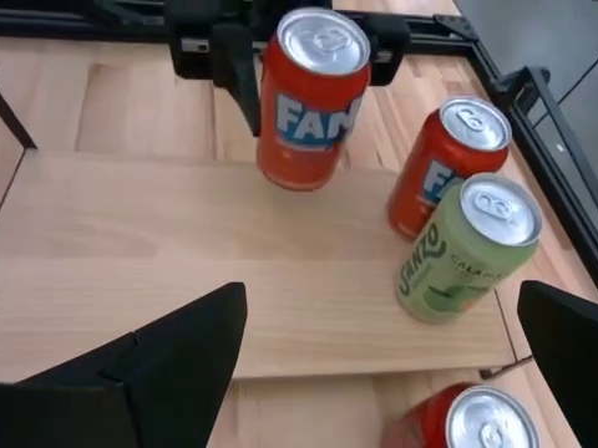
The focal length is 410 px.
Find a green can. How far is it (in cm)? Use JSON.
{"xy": [475, 243], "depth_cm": 24.1}
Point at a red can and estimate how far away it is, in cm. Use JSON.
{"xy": [318, 70], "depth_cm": 21.5}
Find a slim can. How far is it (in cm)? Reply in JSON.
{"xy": [470, 417], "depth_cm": 21.8}
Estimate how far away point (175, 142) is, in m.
0.433
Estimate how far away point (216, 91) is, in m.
0.489
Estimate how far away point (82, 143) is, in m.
0.409
